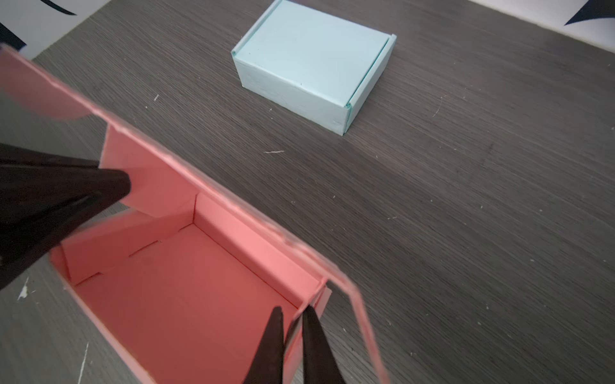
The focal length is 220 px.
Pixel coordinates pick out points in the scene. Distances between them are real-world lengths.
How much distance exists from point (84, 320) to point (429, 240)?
33.4 centimetres

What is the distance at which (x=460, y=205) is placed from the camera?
8.08 inches

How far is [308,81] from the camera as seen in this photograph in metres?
0.221

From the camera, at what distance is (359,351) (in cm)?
17.6

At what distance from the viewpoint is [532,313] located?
0.566ft

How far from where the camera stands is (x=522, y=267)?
0.603 feet

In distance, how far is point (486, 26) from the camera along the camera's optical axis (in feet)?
0.902

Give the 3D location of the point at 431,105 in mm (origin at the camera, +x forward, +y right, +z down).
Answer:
(245, 157, -95)

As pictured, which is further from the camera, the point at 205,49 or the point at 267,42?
the point at 205,49

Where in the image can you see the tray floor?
(186,299)

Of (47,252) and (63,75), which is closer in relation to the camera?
(47,252)

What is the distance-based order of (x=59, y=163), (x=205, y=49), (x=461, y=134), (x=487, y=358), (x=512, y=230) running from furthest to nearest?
(x=205, y=49) > (x=461, y=134) > (x=512, y=230) > (x=487, y=358) > (x=59, y=163)

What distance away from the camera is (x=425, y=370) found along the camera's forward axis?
0.550ft

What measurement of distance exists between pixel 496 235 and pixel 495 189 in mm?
43

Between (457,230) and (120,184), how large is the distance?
0.882ft

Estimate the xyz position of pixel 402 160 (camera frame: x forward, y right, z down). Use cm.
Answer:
(22.6, 11.5, -3.3)

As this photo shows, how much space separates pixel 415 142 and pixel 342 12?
21.6cm

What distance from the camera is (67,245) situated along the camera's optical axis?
0.423 ft
